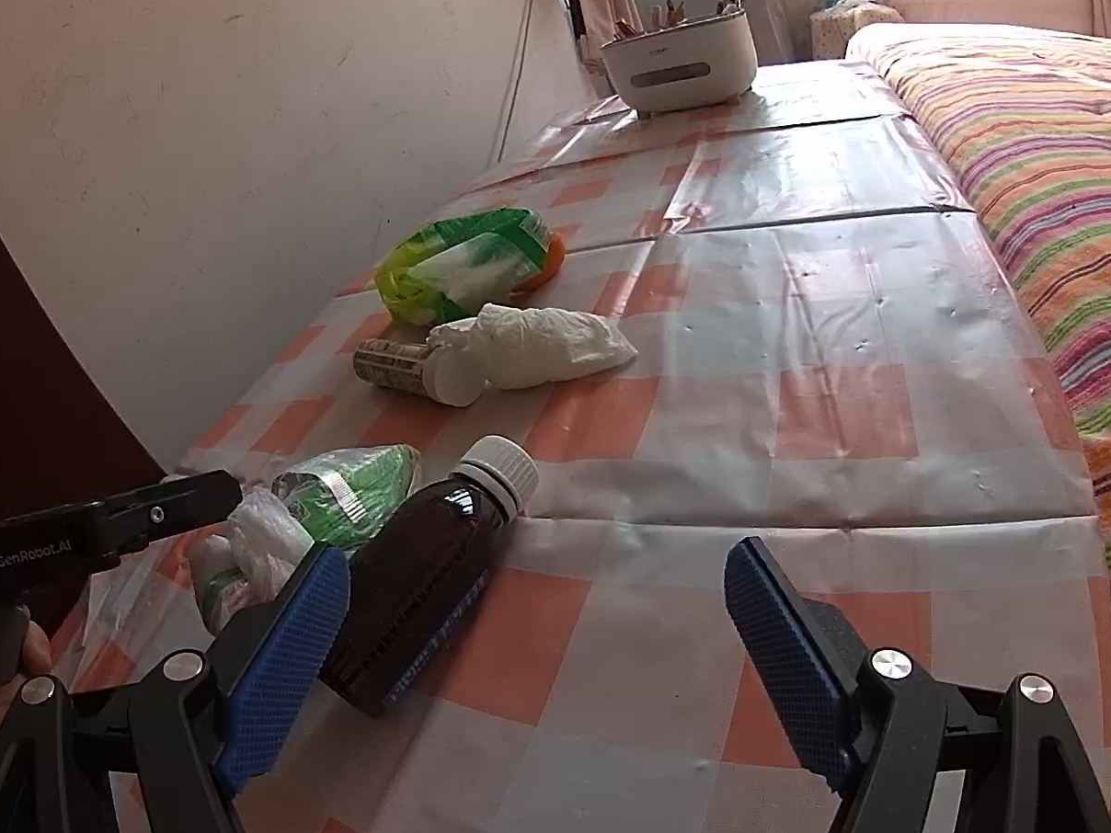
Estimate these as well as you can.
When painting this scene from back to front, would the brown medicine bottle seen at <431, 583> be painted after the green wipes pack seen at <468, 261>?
Yes.
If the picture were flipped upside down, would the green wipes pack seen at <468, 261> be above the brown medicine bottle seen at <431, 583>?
No.
